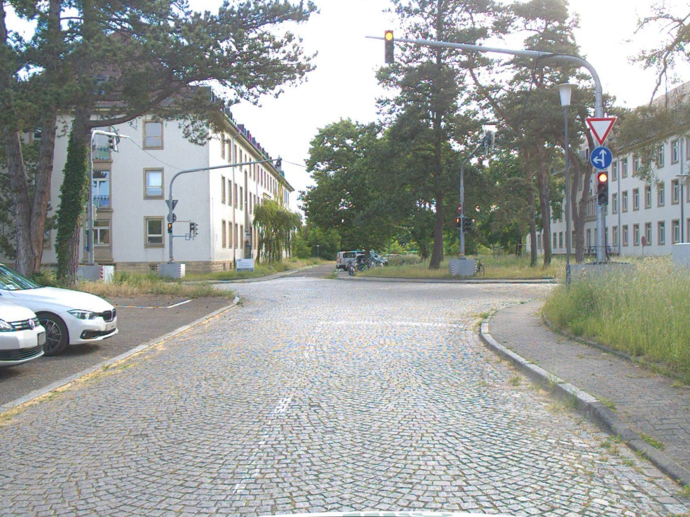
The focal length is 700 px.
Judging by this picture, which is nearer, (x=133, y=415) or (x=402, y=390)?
(x=133, y=415)

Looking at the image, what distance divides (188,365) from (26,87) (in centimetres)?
1305

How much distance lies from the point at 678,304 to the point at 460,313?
920 centimetres

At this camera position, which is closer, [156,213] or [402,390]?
[402,390]

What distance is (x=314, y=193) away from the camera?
60947mm

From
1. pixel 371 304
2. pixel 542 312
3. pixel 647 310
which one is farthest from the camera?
pixel 371 304

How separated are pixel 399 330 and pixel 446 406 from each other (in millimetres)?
6970

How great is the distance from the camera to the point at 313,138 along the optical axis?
64063 millimetres

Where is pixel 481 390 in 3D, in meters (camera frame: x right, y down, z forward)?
(1.57, 1.46, 8.03)

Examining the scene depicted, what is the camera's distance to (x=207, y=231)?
52245 millimetres

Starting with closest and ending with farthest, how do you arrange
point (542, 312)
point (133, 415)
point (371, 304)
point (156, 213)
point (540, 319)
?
point (133, 415), point (540, 319), point (542, 312), point (371, 304), point (156, 213)

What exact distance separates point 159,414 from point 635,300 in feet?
25.0

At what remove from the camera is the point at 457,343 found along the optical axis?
495 inches

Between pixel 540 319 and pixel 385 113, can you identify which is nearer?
pixel 540 319

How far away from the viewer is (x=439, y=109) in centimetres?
4351

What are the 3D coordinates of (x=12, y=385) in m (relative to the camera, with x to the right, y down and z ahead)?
(-4.26, 1.55, 9.03)

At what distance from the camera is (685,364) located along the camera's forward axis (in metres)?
7.92

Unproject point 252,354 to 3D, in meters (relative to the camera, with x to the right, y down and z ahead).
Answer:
(-1.46, 1.46, 11.08)

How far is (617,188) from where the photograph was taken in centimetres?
7678

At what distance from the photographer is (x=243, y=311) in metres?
19.8

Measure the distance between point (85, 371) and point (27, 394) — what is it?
5.59 ft

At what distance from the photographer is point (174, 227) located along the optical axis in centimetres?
5220

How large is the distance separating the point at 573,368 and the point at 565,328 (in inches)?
156
